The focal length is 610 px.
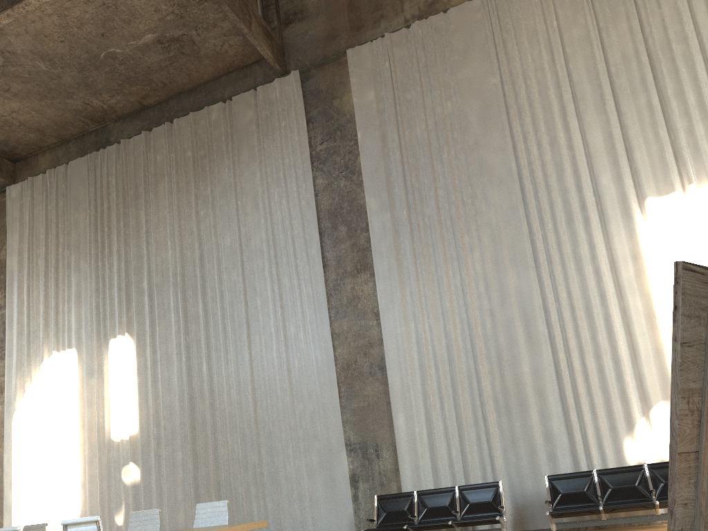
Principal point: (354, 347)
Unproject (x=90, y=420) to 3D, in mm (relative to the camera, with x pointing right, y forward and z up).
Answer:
(-5207, 11995, -1442)

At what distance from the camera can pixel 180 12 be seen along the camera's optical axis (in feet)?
34.8

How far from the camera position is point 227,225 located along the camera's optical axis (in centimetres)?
1147

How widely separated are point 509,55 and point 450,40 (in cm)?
111

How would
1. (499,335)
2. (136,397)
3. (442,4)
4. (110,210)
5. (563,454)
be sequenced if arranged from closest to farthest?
(563,454) < (499,335) < (442,4) < (136,397) < (110,210)

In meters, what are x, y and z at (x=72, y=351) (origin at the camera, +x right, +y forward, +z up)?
(-5.77, 12.47, -0.08)

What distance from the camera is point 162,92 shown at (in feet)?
41.2

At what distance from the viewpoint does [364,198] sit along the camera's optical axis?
1061cm

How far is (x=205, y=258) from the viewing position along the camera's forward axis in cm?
1161

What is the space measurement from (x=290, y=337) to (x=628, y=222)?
5.63 meters

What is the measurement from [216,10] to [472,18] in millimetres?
4448

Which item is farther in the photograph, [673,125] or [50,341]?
[50,341]

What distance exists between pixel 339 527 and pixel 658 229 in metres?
6.49

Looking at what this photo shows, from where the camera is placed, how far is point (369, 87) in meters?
10.7

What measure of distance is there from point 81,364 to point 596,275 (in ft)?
32.2

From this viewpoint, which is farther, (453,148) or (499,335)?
(453,148)

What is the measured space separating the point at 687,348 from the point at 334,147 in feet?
32.8

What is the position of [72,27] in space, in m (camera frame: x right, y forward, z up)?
(-4.91, 10.62, 5.60)

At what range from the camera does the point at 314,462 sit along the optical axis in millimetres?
10014

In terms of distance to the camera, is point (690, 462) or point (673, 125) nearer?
point (690, 462)

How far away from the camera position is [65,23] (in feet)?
34.5

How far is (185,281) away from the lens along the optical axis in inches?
460

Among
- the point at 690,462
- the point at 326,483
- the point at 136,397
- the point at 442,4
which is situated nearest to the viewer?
the point at 690,462
